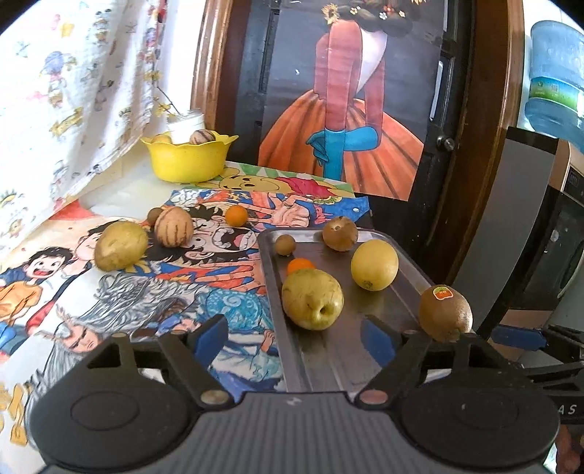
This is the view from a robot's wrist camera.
In a horizontally flipped copy of this photo, which side of the yellow-green fruit seen at [122, 244] would the small orange seen at [236, 216] be on: left or right?
Answer:
Left.
In the camera's image, would moving the yellow-green fruit seen at [122, 244] straight to the left head it toward the small orange seen at [236, 216]?
Answer:
No.
